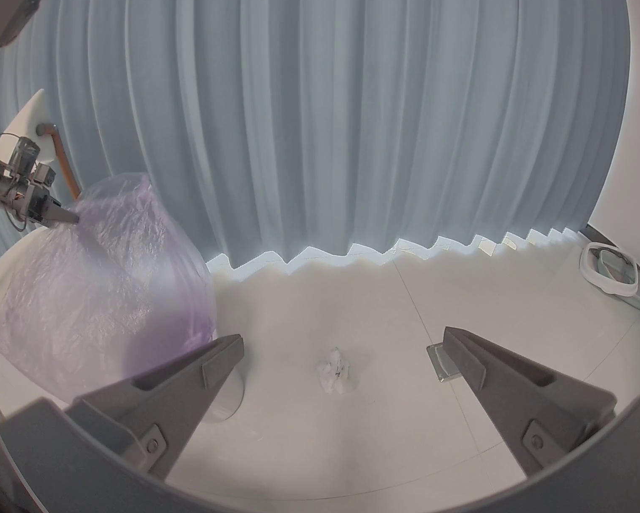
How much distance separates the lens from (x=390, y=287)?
0.778 meters

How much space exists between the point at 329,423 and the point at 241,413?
0.218 m

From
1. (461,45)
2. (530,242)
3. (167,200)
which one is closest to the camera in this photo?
(461,45)

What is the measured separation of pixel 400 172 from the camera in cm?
65.5

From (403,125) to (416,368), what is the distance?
711 millimetres

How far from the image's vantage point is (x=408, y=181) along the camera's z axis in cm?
70.9

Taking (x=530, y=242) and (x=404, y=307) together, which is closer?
(x=404, y=307)

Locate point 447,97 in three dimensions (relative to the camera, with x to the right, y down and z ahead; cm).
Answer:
(39.7, -50.2, 50.8)

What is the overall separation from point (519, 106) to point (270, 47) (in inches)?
33.55

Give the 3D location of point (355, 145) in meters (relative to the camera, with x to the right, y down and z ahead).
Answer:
(0.106, -0.343, 0.615)

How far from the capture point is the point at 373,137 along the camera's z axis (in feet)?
2.015

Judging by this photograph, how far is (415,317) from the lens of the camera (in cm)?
66.7

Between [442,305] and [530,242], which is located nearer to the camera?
[442,305]

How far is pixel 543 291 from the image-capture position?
2.096 ft

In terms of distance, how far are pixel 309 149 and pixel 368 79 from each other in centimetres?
28.5

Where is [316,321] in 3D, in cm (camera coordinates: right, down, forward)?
(-1.4, 21.0, 69.7)

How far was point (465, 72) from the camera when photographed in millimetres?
442

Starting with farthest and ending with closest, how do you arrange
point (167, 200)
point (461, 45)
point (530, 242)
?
point (530, 242)
point (167, 200)
point (461, 45)

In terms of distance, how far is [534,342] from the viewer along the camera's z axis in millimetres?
500

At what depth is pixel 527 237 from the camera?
34.86 inches

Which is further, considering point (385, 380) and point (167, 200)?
point (167, 200)

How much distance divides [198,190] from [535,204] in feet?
4.932

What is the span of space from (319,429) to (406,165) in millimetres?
807
